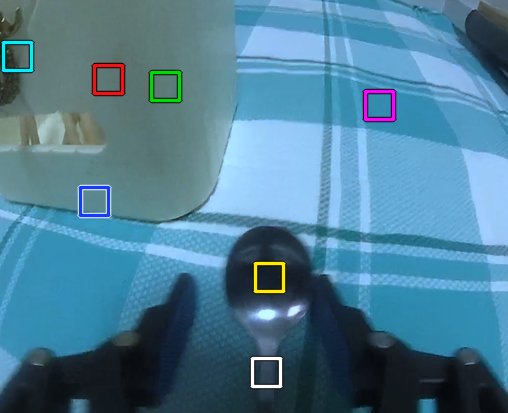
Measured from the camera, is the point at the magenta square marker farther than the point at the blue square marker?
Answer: yes
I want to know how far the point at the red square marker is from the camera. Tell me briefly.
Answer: Roughly 83 mm.
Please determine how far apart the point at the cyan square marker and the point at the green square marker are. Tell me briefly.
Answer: Straight line: 57 mm.
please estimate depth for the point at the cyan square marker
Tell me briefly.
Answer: 70 mm from the camera.
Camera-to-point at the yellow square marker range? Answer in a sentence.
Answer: It's about 104 mm away.
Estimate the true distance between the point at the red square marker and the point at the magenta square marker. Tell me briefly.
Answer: Best guess: 190 mm.
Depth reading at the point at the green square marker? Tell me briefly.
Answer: 94 mm from the camera.
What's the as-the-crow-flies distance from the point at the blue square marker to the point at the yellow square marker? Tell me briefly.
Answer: Best guess: 93 mm.
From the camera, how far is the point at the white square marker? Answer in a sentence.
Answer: That's 101 mm.
